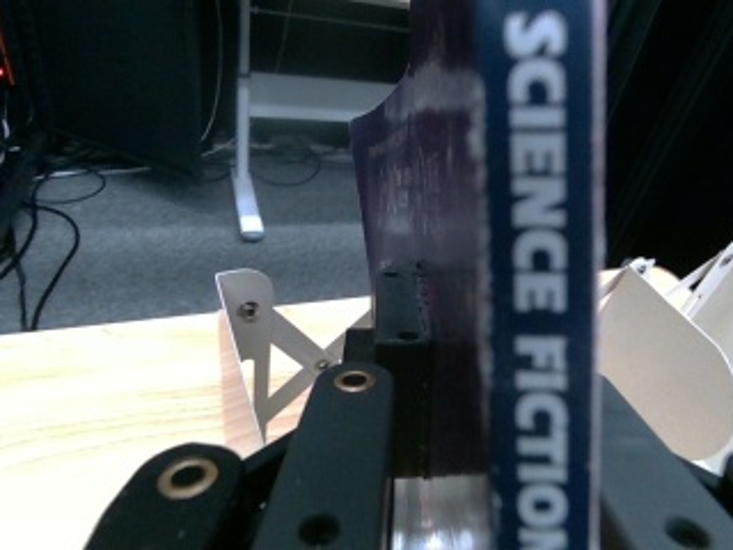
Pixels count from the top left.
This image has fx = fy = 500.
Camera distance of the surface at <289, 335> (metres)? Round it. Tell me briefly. The distance from the camera to the surface at <289, 335> is 0.24 m.
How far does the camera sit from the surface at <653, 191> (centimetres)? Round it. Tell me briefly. The surface at <653, 191> sits 132 cm from the camera.
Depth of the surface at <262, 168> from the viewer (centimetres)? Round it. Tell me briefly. From the viewpoint of this photo, the surface at <262, 168> is 191 cm away.
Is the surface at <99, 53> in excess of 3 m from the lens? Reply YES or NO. NO
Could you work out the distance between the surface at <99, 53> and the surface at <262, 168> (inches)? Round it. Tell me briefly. distance from the surface at <99, 53> to the surface at <262, 168> is roughly 25 in
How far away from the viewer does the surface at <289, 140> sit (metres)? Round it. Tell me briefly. In camera coordinates, the surface at <289, 140> has a depth of 2.09 m.
